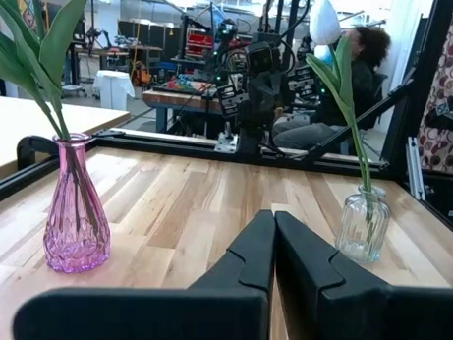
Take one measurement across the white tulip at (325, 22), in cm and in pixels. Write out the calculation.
Actual size ≈ 3.1 cm
Edge pixels: (310, 22), (338, 22)
Apparent size = 338 − 310 = 28 px
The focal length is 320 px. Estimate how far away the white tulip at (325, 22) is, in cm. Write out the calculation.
Distance from the camera = focal length × actual size ÷ apparent size = 320 × 3.1 ÷ 28 = 35.4 cm
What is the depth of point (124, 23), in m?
4.750
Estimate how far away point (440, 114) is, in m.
0.889
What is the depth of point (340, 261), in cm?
6.9
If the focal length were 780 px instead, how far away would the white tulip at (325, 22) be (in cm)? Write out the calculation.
Distance from the camera = focal length × actual size ÷ apparent size = 780 × 3.1 ÷ 28 = 86.4 cm
